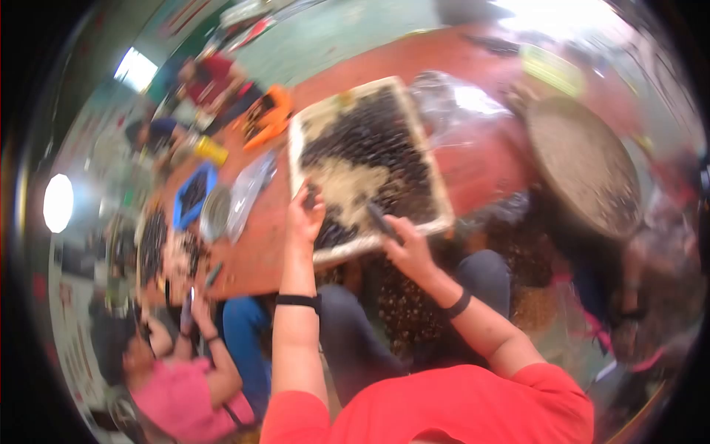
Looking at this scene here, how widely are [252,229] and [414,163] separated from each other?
60.5 cm

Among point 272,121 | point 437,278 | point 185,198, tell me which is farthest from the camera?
point 185,198

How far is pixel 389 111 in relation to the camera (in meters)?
0.677

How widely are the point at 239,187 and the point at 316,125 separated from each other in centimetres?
36.0

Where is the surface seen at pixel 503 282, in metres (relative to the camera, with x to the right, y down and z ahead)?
(0.277, 0.121, 0.405)

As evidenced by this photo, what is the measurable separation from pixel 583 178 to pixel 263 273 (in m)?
1.057

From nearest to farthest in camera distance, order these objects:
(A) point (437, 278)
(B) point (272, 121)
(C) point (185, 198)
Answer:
1. (A) point (437, 278)
2. (B) point (272, 121)
3. (C) point (185, 198)

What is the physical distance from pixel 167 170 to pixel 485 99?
1.954 m

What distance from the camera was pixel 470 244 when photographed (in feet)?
2.973

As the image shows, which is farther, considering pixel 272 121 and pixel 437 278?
pixel 272 121

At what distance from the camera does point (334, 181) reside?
27.33 inches

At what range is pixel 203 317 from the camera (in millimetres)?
624

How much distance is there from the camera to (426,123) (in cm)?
61.7

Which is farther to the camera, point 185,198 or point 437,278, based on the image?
point 185,198

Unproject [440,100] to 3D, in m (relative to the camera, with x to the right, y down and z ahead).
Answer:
(0.215, -0.382, 0.600)

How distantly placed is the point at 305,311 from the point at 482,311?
1.049 feet

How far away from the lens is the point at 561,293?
1.673 feet

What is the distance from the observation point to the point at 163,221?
99.0 centimetres

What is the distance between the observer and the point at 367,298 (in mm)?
1015

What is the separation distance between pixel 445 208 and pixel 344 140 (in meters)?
0.386

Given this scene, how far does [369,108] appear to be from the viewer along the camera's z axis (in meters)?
0.704

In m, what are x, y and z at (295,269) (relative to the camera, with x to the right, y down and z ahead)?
(-0.146, 0.089, 0.422)
